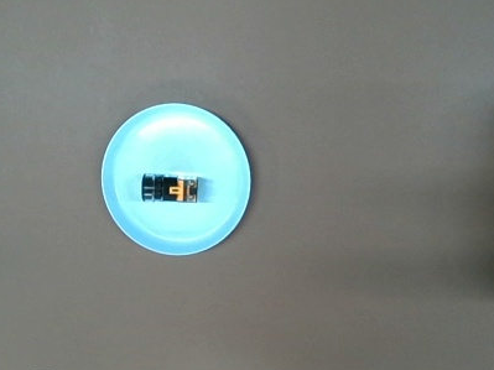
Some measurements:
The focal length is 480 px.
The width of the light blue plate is 184 millimetres.
